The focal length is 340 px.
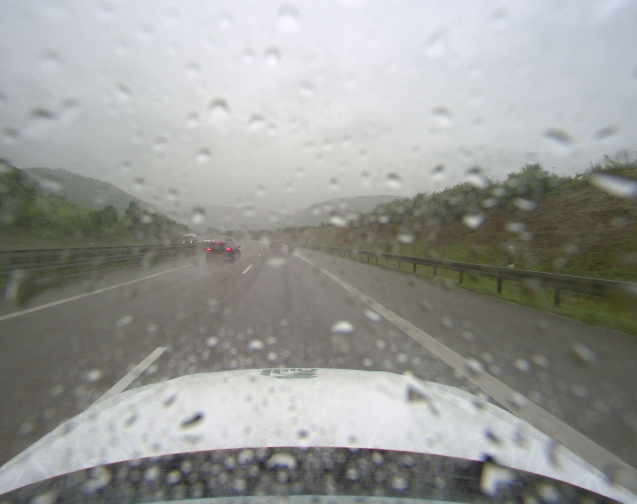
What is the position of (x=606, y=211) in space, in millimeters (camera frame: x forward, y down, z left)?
(15118, -1637, -11548)

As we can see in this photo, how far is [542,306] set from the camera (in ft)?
25.8

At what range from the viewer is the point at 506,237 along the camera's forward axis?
18573 mm

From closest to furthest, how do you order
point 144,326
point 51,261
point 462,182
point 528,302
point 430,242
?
point 144,326 < point 528,302 < point 51,261 < point 430,242 < point 462,182

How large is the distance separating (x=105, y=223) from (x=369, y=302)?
7638cm

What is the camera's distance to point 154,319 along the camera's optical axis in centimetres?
651

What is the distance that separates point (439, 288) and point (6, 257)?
49.2 feet

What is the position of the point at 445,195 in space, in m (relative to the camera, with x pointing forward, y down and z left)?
(30.40, -4.82, -10.66)

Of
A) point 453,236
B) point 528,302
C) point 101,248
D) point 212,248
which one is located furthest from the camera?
point 453,236

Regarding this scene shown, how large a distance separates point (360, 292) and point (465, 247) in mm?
12705

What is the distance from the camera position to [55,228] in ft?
161

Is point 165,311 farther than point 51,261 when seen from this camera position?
No

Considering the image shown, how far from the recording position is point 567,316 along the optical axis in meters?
7.25

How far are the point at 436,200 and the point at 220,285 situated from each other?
1107 inches

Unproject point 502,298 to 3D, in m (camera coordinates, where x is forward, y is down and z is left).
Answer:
(9.28, 1.14, -4.59)

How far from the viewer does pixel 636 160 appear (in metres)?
21.0

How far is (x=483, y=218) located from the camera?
23.9 meters

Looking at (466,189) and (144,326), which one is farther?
(466,189)

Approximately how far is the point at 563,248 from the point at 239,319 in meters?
13.1

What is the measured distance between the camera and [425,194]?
122 ft

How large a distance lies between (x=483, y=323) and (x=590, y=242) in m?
9.86

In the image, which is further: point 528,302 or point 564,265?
point 564,265

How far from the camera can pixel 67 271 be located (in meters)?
14.8
